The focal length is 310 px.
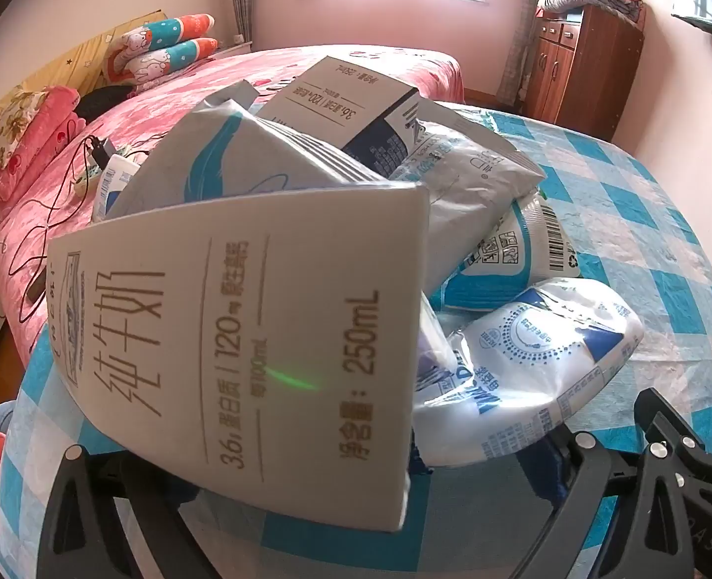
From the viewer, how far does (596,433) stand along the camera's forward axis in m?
0.09

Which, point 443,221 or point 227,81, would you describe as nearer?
point 443,221

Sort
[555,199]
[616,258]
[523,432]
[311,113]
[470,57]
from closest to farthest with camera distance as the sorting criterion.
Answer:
[523,432], [311,113], [616,258], [555,199], [470,57]

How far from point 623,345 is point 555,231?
0.221 ft

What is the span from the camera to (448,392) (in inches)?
2.92

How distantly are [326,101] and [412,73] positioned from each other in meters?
0.85

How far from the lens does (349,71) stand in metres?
0.11

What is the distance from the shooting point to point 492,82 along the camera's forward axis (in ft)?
5.76

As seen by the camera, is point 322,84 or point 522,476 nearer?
point 522,476

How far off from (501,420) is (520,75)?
8.072 feet

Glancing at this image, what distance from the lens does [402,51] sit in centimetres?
103.0

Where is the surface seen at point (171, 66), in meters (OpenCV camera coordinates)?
(-1.112, -1.324, 1.182)

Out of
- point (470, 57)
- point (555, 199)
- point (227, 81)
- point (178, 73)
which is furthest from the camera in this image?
point (470, 57)

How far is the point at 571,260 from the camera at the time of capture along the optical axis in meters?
0.11

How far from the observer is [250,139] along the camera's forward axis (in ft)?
0.26

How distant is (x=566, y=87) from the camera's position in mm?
849

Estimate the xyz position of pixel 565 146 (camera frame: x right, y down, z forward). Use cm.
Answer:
(23.1, -16.0, 25.1)

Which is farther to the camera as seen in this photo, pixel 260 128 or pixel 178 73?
pixel 178 73

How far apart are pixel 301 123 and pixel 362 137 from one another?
27 mm

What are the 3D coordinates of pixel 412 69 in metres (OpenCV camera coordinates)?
(0.167, -0.674, 0.742)

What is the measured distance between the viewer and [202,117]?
8.0 centimetres

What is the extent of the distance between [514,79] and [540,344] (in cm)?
245.0

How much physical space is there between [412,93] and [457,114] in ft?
0.23
